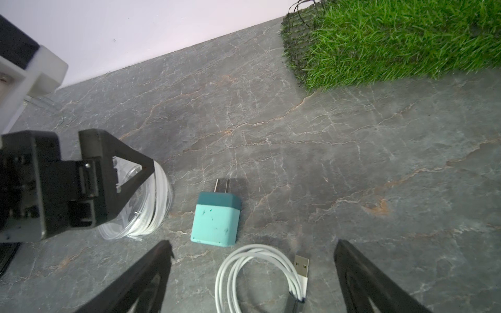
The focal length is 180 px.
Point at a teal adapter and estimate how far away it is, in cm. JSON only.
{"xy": [215, 220], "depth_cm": 16.7}
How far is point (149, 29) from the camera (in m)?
0.36
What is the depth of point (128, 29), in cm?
36.3
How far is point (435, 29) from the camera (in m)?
0.16
